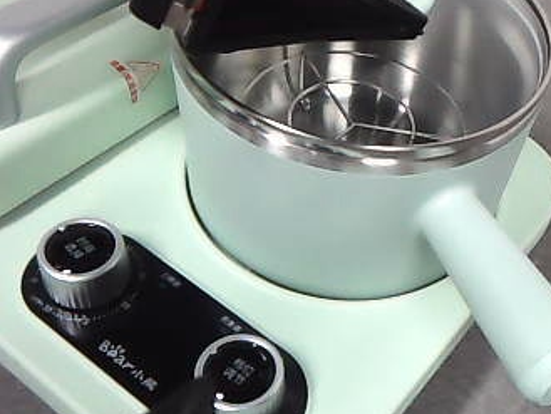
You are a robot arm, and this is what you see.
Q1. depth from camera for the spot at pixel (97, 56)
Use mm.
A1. 366 mm

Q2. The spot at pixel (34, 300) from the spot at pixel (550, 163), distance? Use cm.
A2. 26 cm

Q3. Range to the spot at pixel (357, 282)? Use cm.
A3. 32 cm

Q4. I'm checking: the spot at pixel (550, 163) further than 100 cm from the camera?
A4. no

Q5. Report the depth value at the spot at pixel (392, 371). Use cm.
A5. 31 cm

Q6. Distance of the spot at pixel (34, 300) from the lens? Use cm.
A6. 32 cm

